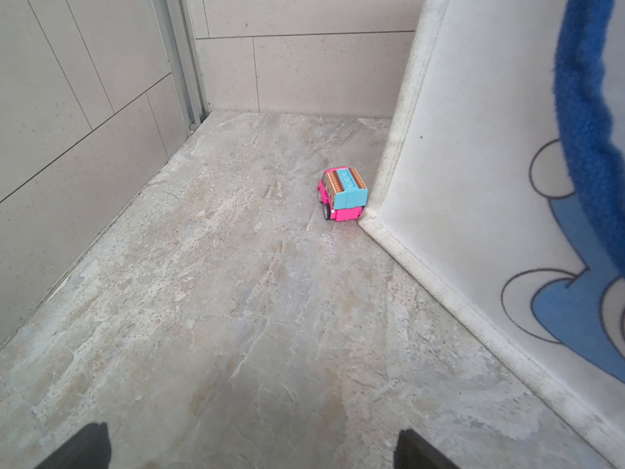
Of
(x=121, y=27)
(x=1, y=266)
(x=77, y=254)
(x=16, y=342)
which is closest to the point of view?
(x=16, y=342)

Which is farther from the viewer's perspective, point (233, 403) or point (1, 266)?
point (1, 266)

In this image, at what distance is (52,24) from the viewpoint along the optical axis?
0.244 meters

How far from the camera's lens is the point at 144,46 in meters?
0.344

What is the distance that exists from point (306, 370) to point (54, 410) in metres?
0.149

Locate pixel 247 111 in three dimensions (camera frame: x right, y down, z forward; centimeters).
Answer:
(-9.5, -15.9, 43.4)

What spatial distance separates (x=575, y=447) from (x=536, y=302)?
0.202 feet

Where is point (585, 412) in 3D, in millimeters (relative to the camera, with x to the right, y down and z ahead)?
(127, 80, 167)

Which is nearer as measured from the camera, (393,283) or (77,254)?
(393,283)

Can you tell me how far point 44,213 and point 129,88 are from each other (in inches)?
6.47

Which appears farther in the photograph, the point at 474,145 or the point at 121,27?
the point at 121,27

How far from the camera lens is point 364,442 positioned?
15.3 centimetres

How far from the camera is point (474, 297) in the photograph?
0.685ft

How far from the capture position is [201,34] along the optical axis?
0.397 m

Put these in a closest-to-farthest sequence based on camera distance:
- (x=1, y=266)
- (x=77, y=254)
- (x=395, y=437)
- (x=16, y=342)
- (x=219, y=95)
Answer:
(x=395, y=437) → (x=16, y=342) → (x=1, y=266) → (x=77, y=254) → (x=219, y=95)

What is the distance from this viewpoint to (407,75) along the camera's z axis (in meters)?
0.201

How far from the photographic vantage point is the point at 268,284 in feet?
0.713

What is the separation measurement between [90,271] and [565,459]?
30.7 cm

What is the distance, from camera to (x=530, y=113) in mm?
157

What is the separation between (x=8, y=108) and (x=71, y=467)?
0.930 ft

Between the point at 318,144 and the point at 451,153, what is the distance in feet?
0.567

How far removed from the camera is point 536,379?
17.7 cm

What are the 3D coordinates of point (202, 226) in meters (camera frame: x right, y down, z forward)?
(-0.097, -0.006, 0.260)
